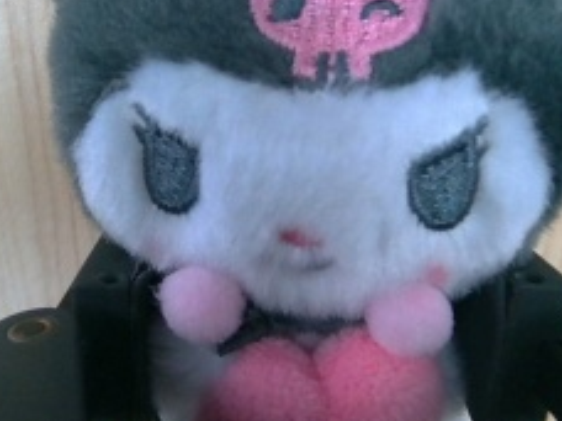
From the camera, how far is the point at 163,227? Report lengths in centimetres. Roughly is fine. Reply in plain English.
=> Approximately 7 centimeters.
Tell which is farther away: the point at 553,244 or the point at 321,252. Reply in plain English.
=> Farther: the point at 553,244
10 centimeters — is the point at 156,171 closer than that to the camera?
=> Yes
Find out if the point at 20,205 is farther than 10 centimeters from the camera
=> Yes
